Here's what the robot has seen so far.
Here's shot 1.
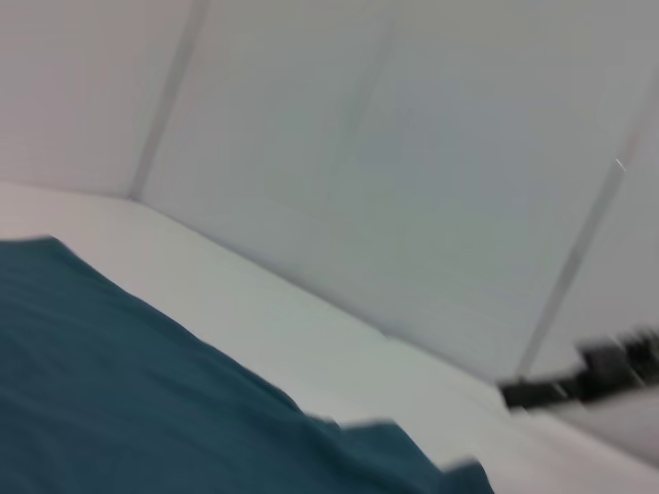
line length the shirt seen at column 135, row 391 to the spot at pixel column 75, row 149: 69.8 centimetres
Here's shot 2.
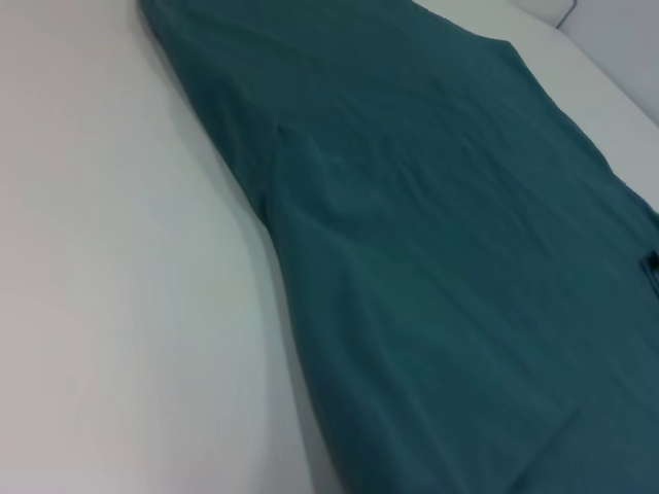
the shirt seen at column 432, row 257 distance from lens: 36.2 centimetres
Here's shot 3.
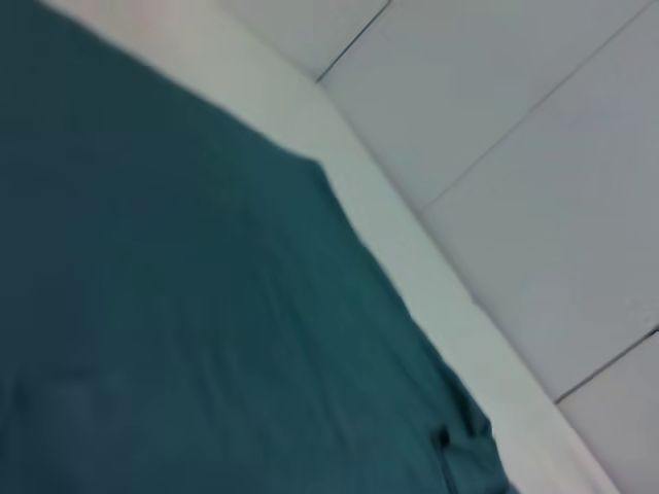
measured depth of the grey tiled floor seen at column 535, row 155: 102.2 centimetres
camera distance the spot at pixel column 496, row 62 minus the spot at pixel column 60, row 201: 72.1 centimetres
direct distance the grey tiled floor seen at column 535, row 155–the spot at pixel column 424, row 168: 20.0 centimetres
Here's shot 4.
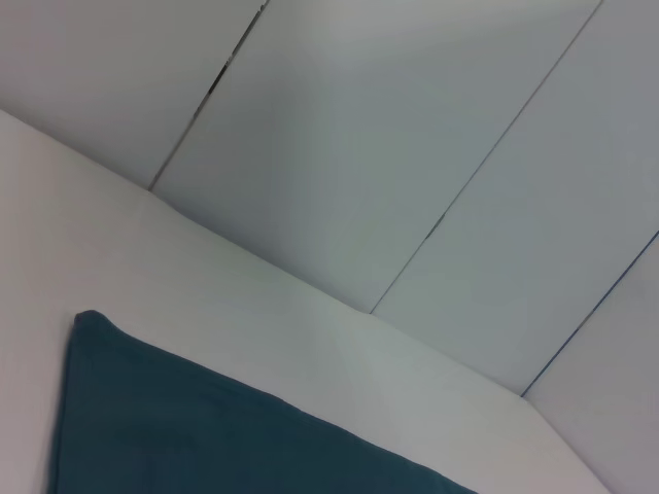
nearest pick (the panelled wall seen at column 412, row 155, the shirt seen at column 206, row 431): the shirt
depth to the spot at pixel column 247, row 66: 81.1 centimetres
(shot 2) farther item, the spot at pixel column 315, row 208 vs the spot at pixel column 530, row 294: the spot at pixel column 530, row 294
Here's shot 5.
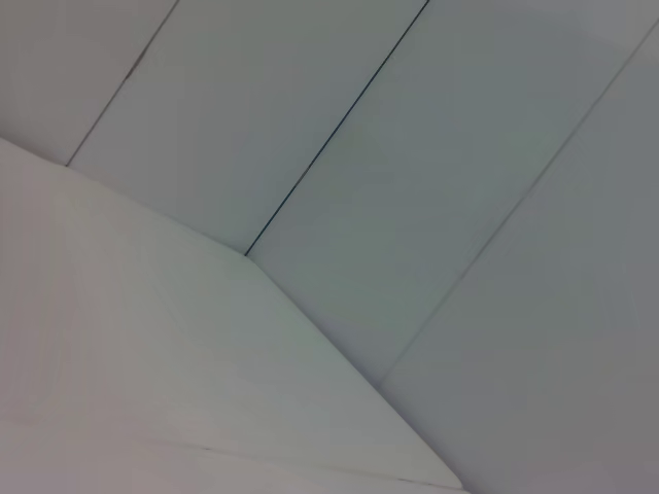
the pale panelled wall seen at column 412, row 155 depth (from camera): 105.0 centimetres
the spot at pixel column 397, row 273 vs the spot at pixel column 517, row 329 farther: the spot at pixel column 397, row 273
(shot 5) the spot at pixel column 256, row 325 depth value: 82.9 centimetres
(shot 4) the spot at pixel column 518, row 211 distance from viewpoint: 101.1 centimetres
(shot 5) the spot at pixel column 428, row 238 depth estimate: 98.6 centimetres
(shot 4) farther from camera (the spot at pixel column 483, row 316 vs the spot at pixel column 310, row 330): the spot at pixel column 483, row 316
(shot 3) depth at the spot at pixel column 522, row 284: 99.5 centimetres
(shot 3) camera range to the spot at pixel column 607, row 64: 98.0 centimetres
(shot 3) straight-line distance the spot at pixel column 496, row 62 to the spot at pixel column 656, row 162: 32.2 centimetres
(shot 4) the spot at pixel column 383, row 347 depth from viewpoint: 89.8 centimetres
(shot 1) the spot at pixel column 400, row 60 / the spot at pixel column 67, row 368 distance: 66.7 centimetres
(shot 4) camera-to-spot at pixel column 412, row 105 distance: 88.7 centimetres
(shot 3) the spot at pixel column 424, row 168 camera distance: 114.2 centimetres
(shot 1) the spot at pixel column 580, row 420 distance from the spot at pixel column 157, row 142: 85.2 centimetres
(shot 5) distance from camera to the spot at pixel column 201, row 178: 104.7 centimetres
